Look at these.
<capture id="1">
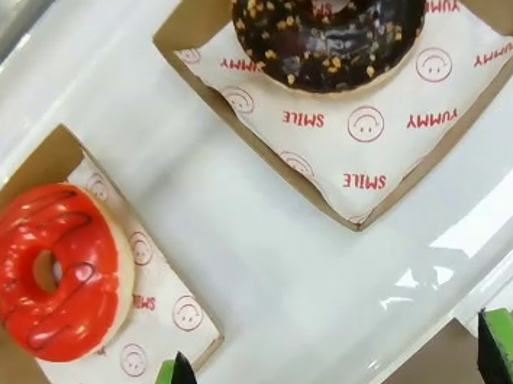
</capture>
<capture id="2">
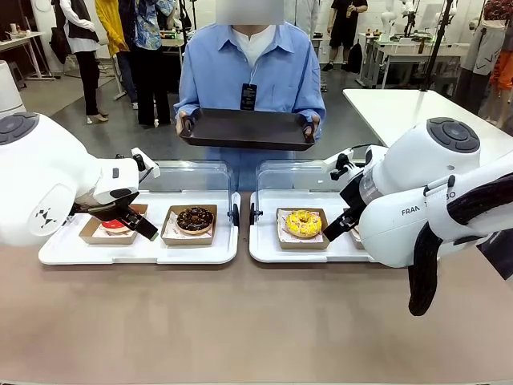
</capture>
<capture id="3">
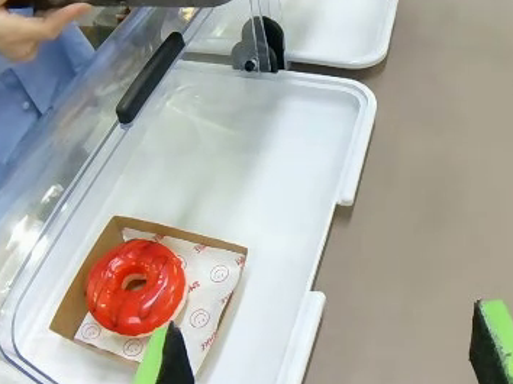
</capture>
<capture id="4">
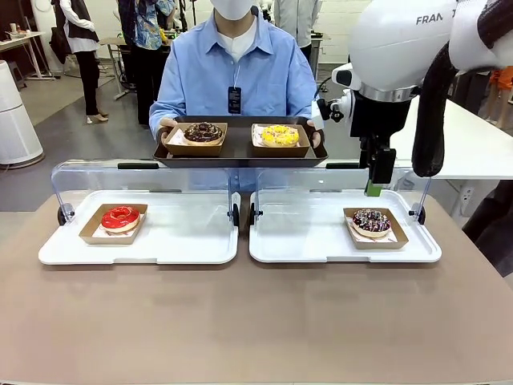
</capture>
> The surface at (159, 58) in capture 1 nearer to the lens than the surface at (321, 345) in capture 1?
No.
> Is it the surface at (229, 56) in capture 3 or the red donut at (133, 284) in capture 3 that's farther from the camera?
The surface at (229, 56) in capture 3.
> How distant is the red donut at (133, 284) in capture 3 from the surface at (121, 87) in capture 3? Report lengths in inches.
7.1 inches.
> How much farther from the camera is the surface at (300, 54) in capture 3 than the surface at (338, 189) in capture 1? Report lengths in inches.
15.4 inches.
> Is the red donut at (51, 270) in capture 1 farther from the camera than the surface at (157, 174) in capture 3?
No.
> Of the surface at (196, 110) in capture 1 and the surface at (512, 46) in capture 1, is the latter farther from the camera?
No.
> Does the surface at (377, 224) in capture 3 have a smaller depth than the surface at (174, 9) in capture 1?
No.
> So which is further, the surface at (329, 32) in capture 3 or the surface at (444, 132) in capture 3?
The surface at (329, 32) in capture 3.
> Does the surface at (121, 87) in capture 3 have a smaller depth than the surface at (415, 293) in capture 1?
No.
